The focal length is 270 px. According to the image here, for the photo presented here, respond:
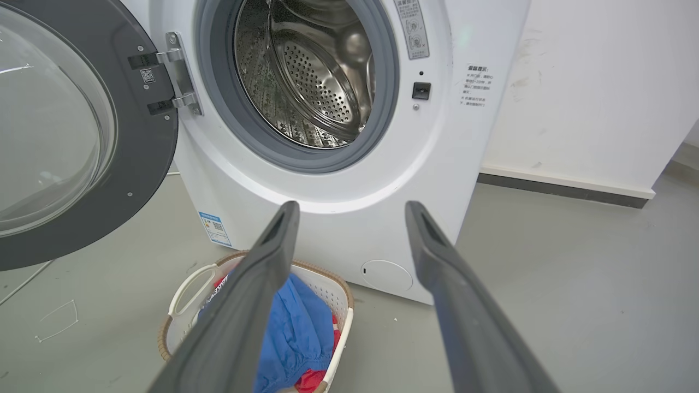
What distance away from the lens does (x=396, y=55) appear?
34.6 centimetres

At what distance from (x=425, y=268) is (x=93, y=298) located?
0.894 m

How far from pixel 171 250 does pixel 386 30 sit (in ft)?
2.611

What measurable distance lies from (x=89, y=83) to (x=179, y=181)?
76.3 cm

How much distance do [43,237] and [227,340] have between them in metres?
0.571

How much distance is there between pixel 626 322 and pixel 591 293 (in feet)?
0.278

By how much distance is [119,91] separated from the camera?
400mm

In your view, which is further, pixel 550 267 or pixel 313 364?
pixel 550 267

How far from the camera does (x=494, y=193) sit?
3.134 ft

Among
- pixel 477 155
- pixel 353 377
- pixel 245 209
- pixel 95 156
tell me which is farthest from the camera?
pixel 245 209

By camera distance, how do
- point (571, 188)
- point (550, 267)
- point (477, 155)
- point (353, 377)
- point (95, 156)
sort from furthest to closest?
1. point (571, 188)
2. point (550, 267)
3. point (353, 377)
4. point (95, 156)
5. point (477, 155)

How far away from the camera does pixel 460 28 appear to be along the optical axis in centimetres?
28.8

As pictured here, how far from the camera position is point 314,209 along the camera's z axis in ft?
1.759

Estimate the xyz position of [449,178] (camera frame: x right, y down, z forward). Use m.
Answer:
(0.152, -0.023, 0.395)

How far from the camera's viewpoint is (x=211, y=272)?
53.1 centimetres

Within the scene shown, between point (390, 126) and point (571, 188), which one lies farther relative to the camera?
point (571, 188)

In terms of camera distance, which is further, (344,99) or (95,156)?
(344,99)

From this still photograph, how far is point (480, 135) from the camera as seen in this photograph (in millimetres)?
346

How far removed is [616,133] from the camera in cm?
77.1

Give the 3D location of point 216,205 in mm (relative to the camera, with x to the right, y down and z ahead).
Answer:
(-304, 28, 635)

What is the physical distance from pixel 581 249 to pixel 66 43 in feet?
3.831

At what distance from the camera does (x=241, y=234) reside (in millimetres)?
675

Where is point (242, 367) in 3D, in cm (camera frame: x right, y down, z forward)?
(-2.4, 4.1, 6.2)
